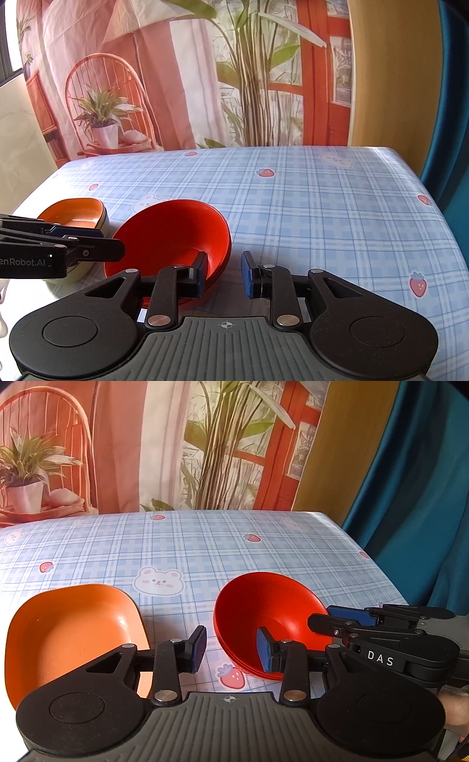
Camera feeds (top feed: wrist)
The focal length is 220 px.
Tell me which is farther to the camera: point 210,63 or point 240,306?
point 210,63

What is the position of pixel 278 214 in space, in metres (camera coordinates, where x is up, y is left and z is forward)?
(-0.012, -0.067, 0.268)

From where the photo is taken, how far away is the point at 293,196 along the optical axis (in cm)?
29.0

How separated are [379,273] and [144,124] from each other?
635 mm

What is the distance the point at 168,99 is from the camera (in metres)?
0.507

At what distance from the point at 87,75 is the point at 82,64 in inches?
1.73

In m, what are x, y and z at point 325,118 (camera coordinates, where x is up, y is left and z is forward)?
(0.182, -0.214, 0.404)

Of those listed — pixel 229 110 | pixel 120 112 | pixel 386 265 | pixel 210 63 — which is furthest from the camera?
pixel 120 112

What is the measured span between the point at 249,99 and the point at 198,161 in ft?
0.609

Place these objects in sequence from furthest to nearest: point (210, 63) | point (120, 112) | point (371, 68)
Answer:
point (120, 112), point (210, 63), point (371, 68)

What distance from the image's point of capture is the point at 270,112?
1.479 feet

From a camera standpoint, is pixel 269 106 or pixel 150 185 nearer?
pixel 150 185

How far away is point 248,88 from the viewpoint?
43.1 cm

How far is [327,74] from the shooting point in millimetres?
347

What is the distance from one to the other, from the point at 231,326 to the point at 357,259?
197mm

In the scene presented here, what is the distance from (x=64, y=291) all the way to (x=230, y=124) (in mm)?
480

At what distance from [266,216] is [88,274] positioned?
0.793 ft

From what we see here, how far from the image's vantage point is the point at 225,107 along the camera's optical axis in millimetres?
479

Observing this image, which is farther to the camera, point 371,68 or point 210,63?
point 210,63

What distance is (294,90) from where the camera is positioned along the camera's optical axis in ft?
1.297

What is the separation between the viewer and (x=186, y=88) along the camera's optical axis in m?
0.476

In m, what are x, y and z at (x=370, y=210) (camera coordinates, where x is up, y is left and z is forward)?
(-0.007, -0.190, 0.241)

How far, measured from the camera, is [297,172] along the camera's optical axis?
334mm
